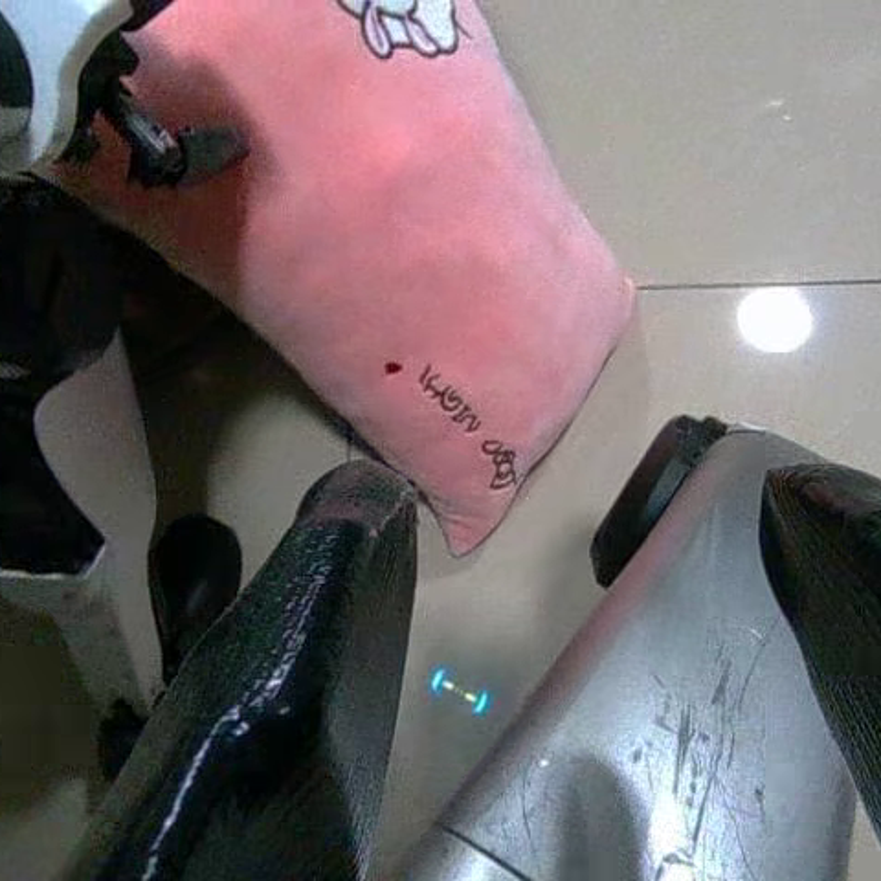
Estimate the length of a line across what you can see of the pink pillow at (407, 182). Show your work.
Physical size ≈ 21.3 cm
Opposite edges: (264, 335), (507, 77)
Apparent size = √((507 − 264)² + (335 − 77)²) = 354 px
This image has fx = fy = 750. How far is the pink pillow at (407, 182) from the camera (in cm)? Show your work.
Distance = focal length × physical size ÷ apparent size = 750 × 21.3 ÷ 354 = 45.1 cm
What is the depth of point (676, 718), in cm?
14.6
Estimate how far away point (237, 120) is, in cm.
36.3
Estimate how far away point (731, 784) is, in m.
0.143
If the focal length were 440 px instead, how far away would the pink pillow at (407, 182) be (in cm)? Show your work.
Distance = focal length × physical size ÷ apparent size = 440 × 21.3 ÷ 354 = 26.5 cm
